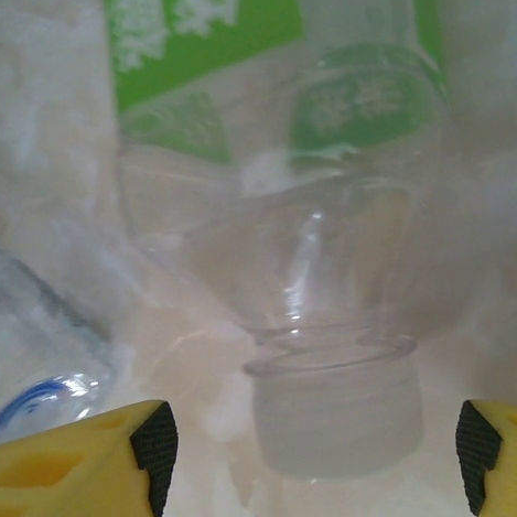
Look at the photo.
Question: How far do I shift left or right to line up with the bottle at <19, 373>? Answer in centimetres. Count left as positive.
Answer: 12.6

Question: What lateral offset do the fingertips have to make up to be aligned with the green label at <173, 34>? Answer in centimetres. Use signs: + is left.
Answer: 2.2

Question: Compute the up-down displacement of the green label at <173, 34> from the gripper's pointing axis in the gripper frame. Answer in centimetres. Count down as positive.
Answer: -7.4

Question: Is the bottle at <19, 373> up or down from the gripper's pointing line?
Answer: down

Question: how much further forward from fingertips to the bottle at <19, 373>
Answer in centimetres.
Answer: 7.5

